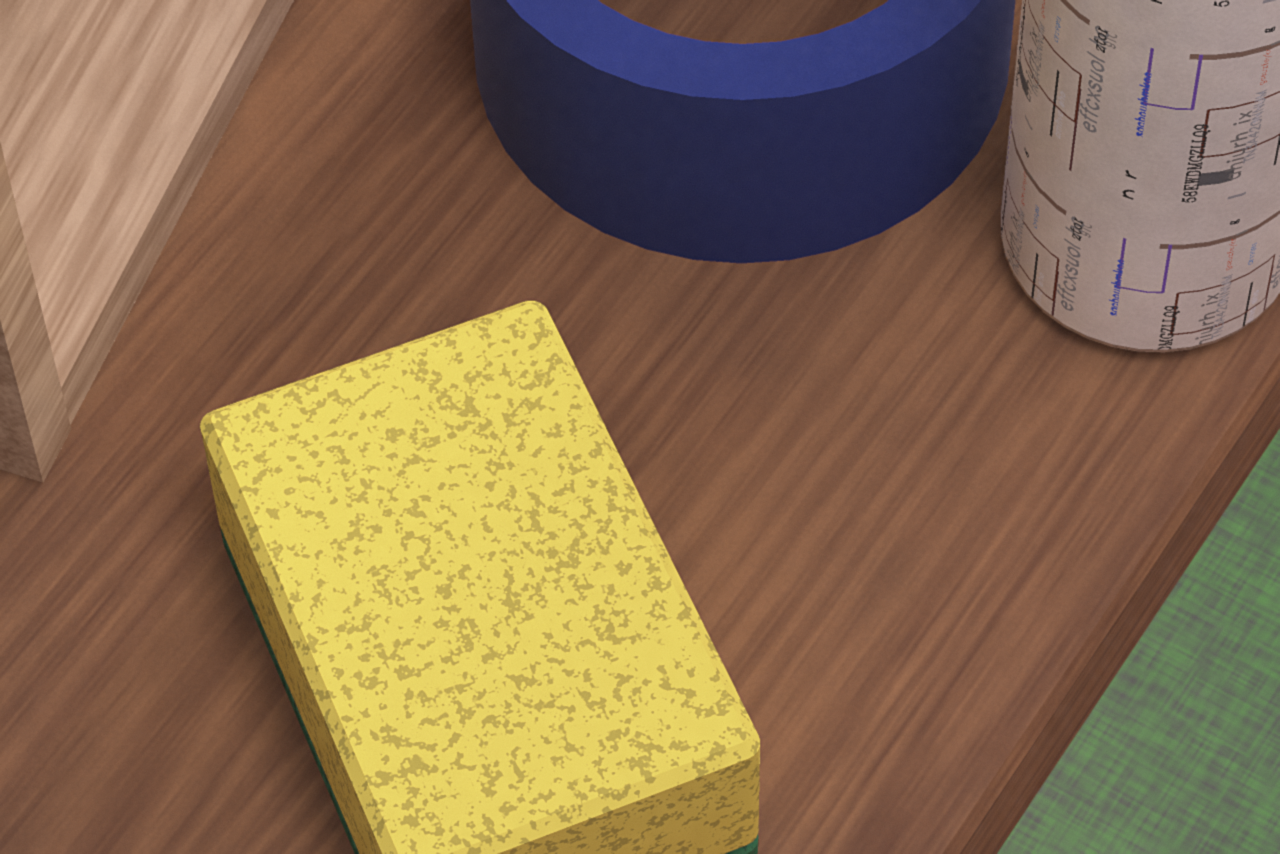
[INFO] depth of the sponge at pixel (x=479, y=607): 63.8 centimeters.
[INFO] depth of the point at (x=1253, y=319): 70.8 centimeters.
[INFO] straight-line distance the point at (x=1139, y=671) to the sponge at pixel (x=479, y=607): 104.9 centimeters.
[INFO] the point at (x=423, y=431) distance to camera: 65.7 centimeters.
